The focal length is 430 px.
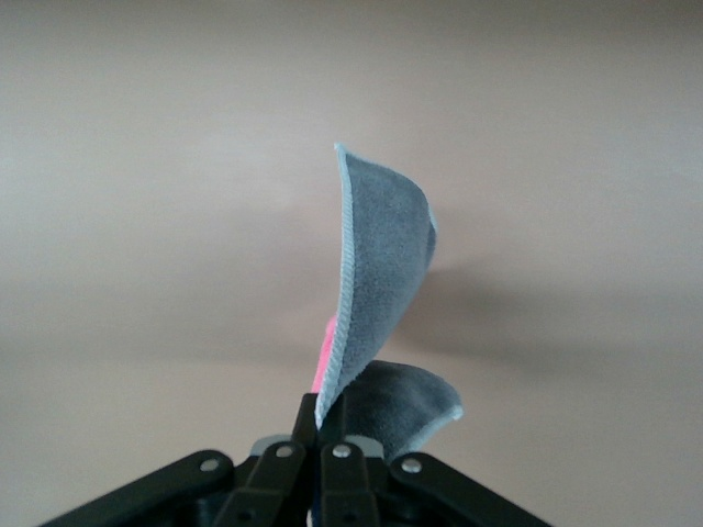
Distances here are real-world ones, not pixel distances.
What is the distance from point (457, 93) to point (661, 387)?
1.357ft

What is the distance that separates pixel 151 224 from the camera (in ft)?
1.722

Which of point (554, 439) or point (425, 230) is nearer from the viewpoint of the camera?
point (425, 230)

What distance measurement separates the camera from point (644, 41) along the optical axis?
0.457 meters

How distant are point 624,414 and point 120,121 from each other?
703 millimetres

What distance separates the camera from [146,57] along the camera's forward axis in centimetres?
50.6

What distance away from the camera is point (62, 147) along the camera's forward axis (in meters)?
0.527

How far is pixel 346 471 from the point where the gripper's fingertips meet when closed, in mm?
56

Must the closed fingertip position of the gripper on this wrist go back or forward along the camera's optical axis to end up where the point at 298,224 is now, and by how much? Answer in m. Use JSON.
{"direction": "forward", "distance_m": 0.344}

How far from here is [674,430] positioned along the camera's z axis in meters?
0.494

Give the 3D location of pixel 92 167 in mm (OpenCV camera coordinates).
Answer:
(-326, -122, 526)

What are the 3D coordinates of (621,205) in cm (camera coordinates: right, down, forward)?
(30.1, -6.7, 47.5)

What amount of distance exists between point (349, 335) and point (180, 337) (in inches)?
16.92

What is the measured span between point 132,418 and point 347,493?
55.6cm

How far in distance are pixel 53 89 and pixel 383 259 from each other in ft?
1.829

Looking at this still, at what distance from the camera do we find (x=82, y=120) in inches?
20.53

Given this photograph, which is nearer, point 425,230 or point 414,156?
point 425,230

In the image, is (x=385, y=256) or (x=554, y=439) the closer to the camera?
(x=385, y=256)

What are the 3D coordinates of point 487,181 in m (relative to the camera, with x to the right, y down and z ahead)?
(0.152, -0.096, 0.487)

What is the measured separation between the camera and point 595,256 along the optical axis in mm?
483

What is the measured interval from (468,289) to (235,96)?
0.358m

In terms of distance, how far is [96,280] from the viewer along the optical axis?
21.10 inches

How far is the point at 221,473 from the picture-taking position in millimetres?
108

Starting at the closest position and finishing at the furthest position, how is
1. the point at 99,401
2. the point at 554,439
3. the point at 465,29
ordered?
the point at 465,29 < the point at 554,439 < the point at 99,401

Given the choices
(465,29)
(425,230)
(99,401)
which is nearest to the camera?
(425,230)

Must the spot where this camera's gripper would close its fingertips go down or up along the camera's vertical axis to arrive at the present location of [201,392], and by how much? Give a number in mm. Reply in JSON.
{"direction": "down", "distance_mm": 102}

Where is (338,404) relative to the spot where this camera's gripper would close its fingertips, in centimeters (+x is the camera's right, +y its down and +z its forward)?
(0.5, -1.1, -1.4)
